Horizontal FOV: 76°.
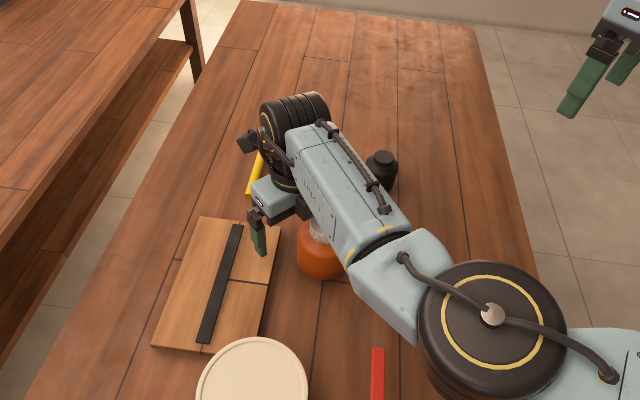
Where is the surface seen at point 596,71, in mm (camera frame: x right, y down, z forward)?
(289, -134, 425)

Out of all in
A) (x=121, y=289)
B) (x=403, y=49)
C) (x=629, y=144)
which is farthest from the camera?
(x=629, y=144)

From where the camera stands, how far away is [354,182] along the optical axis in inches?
14.83

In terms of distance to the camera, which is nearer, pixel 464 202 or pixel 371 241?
pixel 371 241

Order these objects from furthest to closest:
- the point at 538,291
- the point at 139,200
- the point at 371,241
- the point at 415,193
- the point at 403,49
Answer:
the point at 403,49 → the point at 415,193 → the point at 139,200 → the point at 371,241 → the point at 538,291

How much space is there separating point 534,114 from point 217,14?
2.119 meters

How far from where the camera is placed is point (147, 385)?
20.67 inches

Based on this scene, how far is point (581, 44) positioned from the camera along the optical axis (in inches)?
111.68

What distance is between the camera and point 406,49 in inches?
43.30

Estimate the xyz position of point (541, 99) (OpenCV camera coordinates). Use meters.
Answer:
(1.295, -0.587, 2.381)

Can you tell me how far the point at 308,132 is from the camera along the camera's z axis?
0.422 metres

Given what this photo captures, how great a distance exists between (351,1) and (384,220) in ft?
9.688

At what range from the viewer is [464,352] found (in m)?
0.263

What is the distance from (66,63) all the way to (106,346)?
120.6 centimetres

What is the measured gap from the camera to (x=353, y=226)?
0.343 metres

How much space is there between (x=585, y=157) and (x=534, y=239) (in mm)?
689

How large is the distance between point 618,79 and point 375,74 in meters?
0.571

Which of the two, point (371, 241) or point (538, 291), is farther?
point (371, 241)

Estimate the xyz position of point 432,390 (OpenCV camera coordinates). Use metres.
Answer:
(0.150, 0.254, 0.543)

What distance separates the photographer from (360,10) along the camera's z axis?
2953 millimetres

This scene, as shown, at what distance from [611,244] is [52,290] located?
2207mm

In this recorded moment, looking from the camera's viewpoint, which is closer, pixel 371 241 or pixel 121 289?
pixel 371 241

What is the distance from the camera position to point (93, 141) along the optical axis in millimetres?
1576
